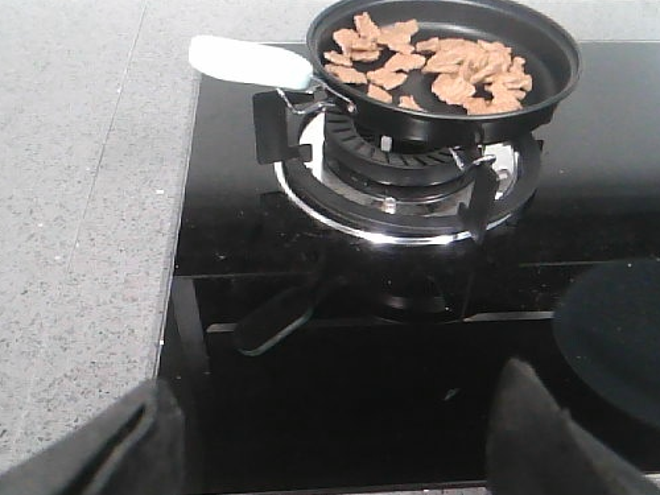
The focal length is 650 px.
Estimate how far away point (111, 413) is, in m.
0.094
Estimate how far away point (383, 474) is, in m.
0.293
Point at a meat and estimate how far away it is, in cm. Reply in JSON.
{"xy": [390, 79], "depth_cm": 39.6}
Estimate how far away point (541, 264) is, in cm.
38.9
